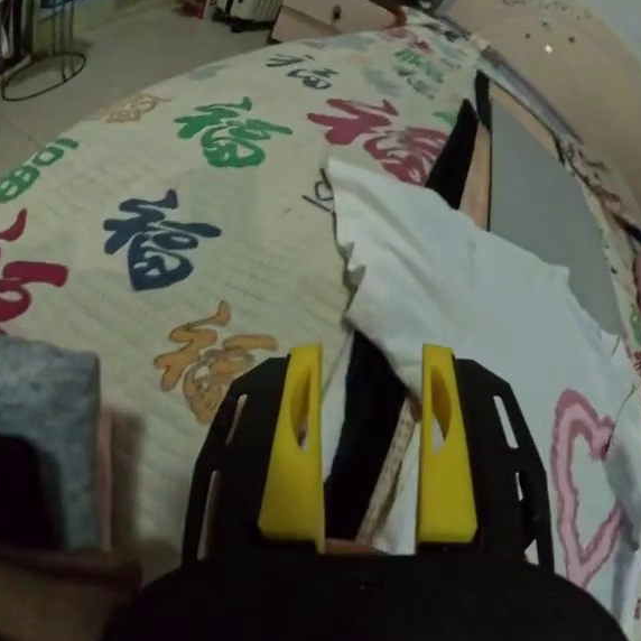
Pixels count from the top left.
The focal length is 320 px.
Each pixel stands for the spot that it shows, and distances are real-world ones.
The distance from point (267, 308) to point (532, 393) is 13.5 inches.
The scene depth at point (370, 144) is 16.6 inches.
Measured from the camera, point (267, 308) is 10.3 inches away.
